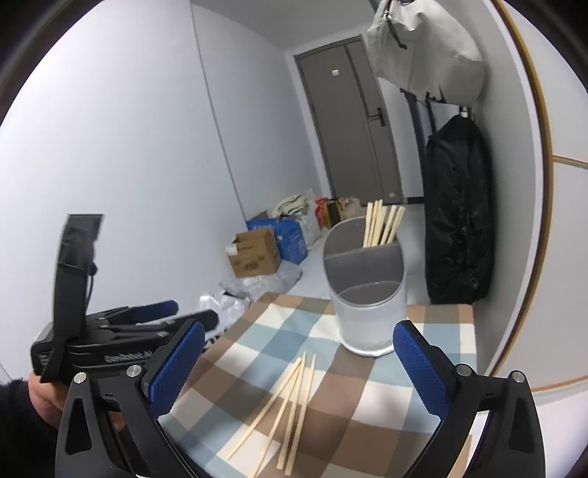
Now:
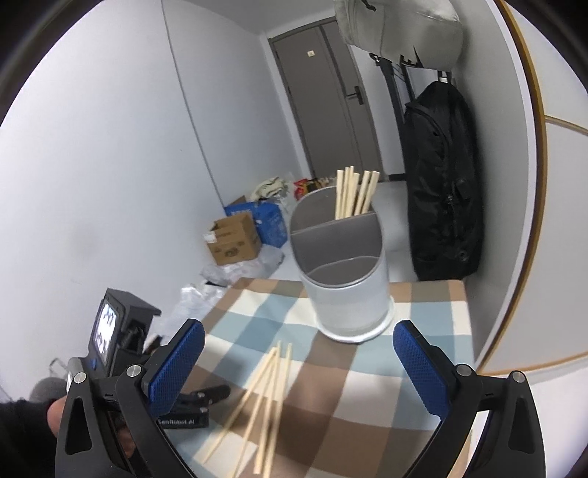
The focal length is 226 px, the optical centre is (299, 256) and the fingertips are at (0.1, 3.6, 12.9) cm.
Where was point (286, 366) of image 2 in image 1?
[310, 374]
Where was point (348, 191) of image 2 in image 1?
[376, 223]
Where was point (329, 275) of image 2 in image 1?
[355, 296]
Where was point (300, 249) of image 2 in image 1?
[331, 272]
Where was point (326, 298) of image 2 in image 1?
[351, 316]
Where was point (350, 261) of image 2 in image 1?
[375, 285]
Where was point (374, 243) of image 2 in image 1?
[396, 270]
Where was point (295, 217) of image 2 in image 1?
[328, 243]
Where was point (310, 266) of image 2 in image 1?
[340, 287]
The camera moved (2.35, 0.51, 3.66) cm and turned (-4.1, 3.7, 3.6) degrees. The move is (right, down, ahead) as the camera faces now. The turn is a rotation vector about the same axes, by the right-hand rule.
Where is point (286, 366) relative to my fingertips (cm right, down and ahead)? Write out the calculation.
In image 1: (310, 374)
Lens distortion: too large to triangulate
Depth ~ 26.8 cm
Right of the camera ~ -1.6 cm
Down from the camera ~ 14.1 cm
Offset = (right, down, depth) - fingertips = (-1.6, 14.1, 26.8) - (0.1, 3.6, 12.9) = (-1.7, 10.5, 13.9) cm
Would the fingertips close on that exact spot? no
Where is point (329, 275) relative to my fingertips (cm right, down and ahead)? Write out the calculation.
In image 1: (355, 296)
Lens distortion: too large to triangulate
Depth ~ 24.6 cm
Right of the camera = (x - centre x) * depth / focal length = (329 - 299) * 24.6 / 226 = 3.3 cm
Down from the camera = (y - centre y) * depth / focal length = (275 - 256) * 24.6 / 226 = 2.1 cm
Offset = (right, down, depth) - fingertips = (3.3, 2.1, 24.6) - (0.1, 3.6, 12.9) = (3.2, -1.5, 11.7) cm
Would the fingertips close on that exact spot? no
